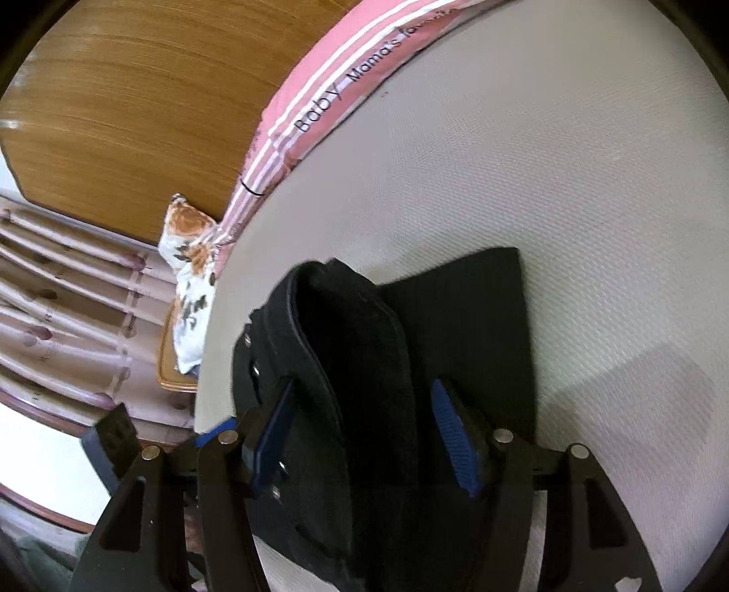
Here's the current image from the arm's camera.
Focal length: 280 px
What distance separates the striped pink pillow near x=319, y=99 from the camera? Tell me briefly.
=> 30 centimeters.
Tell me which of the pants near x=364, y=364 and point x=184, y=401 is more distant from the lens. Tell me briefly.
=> Point x=184, y=401 is more distant.
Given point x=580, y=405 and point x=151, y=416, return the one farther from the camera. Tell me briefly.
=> Point x=151, y=416, I'd say.
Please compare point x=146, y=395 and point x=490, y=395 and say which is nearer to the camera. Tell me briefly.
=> Going with point x=490, y=395.
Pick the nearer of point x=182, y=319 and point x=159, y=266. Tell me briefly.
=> Point x=182, y=319, by the look of it.
